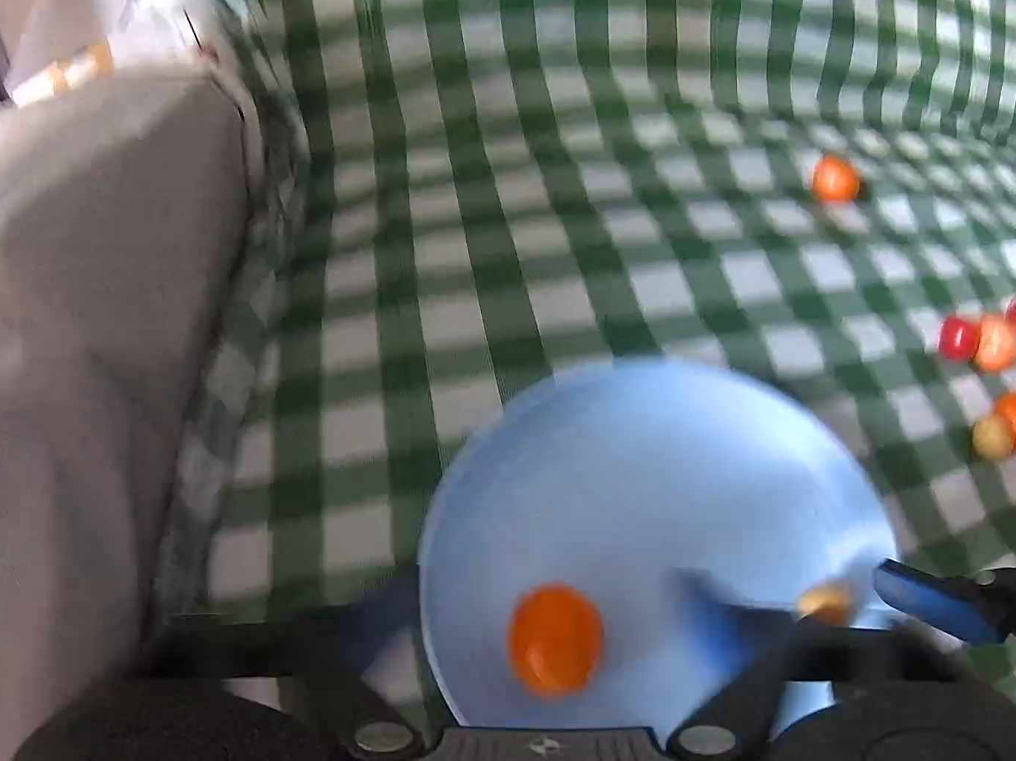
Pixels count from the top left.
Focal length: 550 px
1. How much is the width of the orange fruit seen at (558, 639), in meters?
To grasp the orange fruit seen at (558, 639), the gripper must open about 0.04 meters.
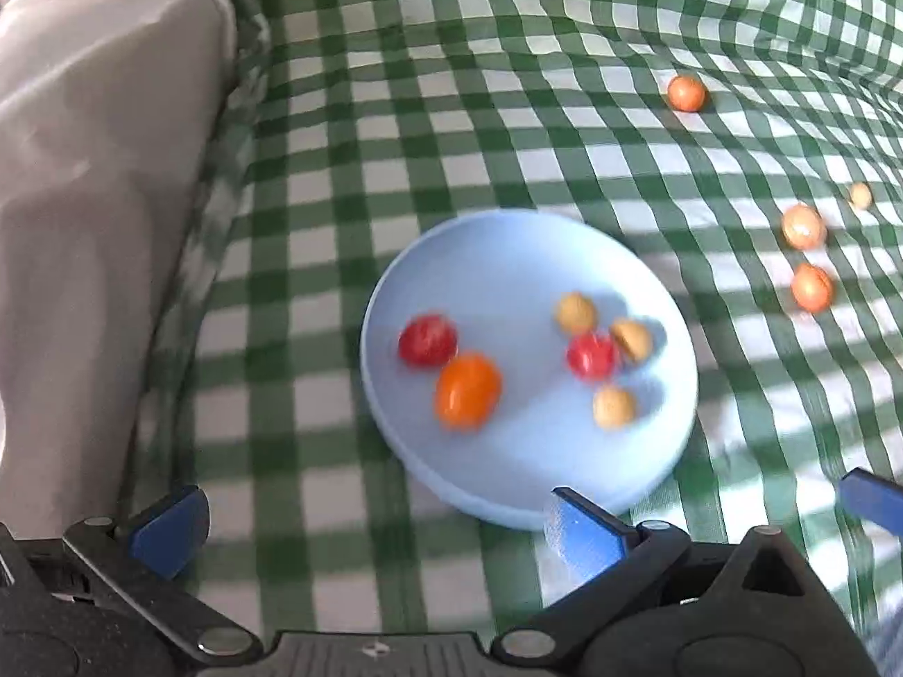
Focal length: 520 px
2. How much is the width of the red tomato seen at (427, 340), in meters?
To grasp the red tomato seen at (427, 340), the gripper must open about 0.03 meters.
